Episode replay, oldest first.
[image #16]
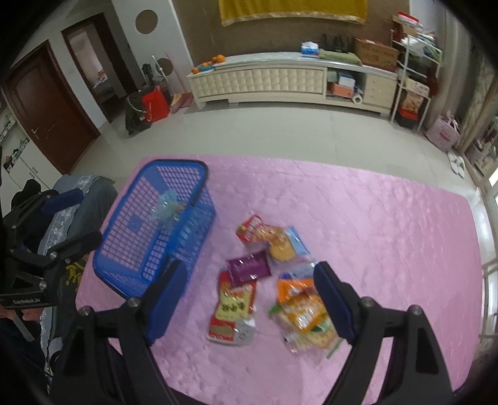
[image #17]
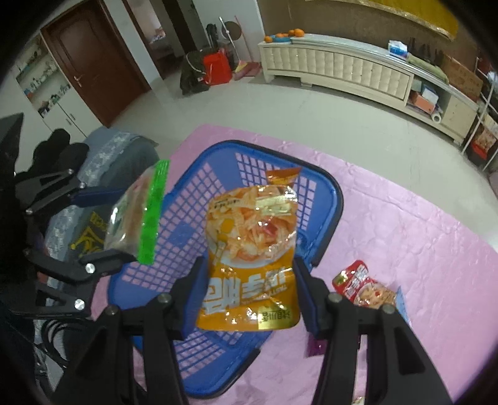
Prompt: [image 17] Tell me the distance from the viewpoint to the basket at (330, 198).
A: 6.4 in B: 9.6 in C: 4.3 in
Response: A

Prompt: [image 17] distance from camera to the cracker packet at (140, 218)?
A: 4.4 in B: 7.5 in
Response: A

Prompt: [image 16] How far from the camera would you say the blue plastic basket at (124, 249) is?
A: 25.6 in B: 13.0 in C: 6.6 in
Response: B

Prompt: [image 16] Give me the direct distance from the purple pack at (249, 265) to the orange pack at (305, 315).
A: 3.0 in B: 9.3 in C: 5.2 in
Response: C

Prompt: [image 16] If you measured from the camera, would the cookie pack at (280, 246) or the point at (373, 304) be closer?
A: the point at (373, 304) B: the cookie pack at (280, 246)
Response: A

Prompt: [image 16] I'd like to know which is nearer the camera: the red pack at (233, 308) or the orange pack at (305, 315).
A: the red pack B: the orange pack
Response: B

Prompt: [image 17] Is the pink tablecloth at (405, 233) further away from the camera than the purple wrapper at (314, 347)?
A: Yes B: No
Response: A

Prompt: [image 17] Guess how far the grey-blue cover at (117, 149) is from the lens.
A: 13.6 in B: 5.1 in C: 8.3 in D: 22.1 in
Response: D

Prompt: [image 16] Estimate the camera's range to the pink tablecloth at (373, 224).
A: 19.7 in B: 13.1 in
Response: B

